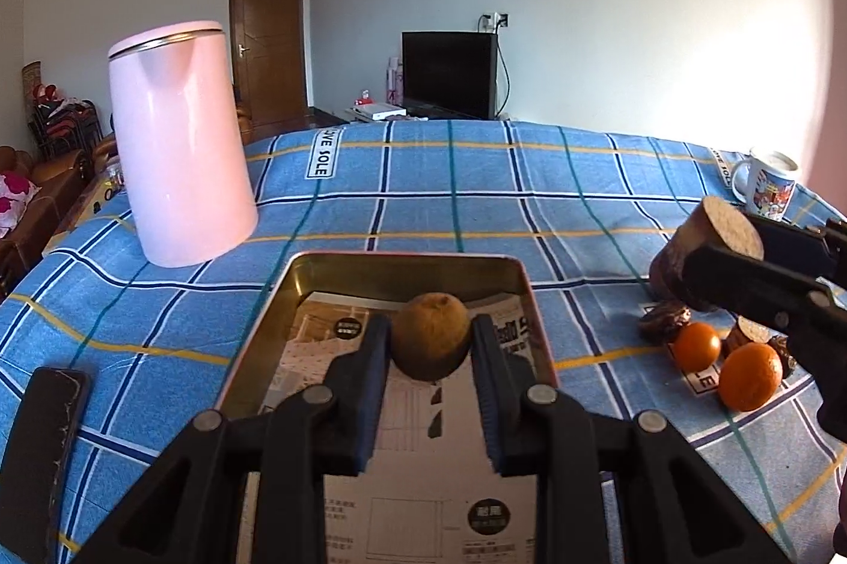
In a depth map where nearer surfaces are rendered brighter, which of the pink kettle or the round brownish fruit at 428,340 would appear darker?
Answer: The pink kettle.
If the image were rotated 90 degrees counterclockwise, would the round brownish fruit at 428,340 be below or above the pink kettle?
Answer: Above.
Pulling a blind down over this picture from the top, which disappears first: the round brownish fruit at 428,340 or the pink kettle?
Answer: The pink kettle.
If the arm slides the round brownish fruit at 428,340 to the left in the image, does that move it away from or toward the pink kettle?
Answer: Toward.
